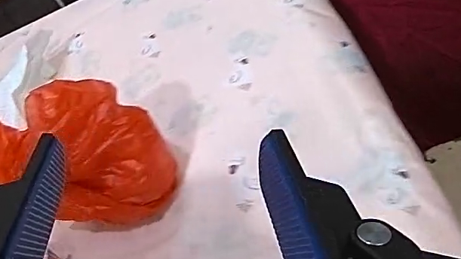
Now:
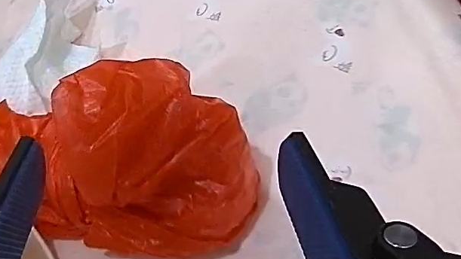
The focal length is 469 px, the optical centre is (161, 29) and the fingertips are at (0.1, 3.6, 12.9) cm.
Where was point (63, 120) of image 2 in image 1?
[31, 117]
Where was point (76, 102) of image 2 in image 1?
[39, 105]
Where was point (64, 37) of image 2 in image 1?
[42, 74]
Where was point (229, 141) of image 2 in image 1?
[143, 134]
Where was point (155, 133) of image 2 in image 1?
[89, 126]
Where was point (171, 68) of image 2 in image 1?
[103, 85]
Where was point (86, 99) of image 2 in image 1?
[45, 103]
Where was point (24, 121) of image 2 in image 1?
[10, 131]
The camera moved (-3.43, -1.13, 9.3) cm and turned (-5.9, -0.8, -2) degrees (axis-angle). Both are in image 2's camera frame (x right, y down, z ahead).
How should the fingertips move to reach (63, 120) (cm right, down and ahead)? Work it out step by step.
In image 1: (31, 117)
Lens distortion: small
With the camera's turn undone = (31, 117) rotated by (5.9, 0.8, 2) degrees = (38, 63)
Shift in y = 63 - 120 = -57 px
Pixels from centre = 63 - 29 = 34 px
Depth = (focal length * move down - pixels from centre * move ahead) / shift = (469 * (-1.13) - 34 * 9.3) / (-57) = (-529.97 - 316.2) / (-57) = -846.17 / (-57) = 14.8 cm
Right of the camera = (x - centre x) * depth / focal length = (63 - 161) * 14.8 / 469 = -3.1 cm
Down from the camera = (y - centre y) * depth / focal length = (120 - 29) * 14.8 / 469 = 2.9 cm
From the fingertips = (right, down, depth) - fingertips = (-3.1, 2.9, 14.8) - (0.1, 3.6, 12.9) = (-3.2, -0.7, 1.9) cm
Would the fingertips close on that exact spot? no
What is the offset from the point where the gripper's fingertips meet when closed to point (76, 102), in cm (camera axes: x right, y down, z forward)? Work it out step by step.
In image 1: (39, 105)
Lens distortion: small
With the camera's turn undone = (39, 105) rotated by (5.9, 0.8, 2) degrees = (46, 52)
Shift in y = 52 - 102 = -50 px
Pixels from centre = 52 - 29 = 23 px
Depth = (focal length * move down - pixels from centre * move ahead) / shift = (469 * (-1.13) - 23 * 9.3) / (-50) = (-529.97 - 213.9) / (-50) = -743.87 / (-50) = 14.9 cm
Right of the camera = (x - centre x) * depth / focal length = (76 - 161) * 14.9 / 469 = -2.7 cm
Down from the camera = (y - centre y) * depth / focal length = (102 - 29) * 14.9 / 469 = 2.3 cm
From the fingertips = (right, down, depth) - fingertips = (-2.7, 2.3, 14.9) - (0.1, 3.6, 12.9) = (-2.8, -1.3, 2.0) cm
Would the fingertips close on that exact spot? no
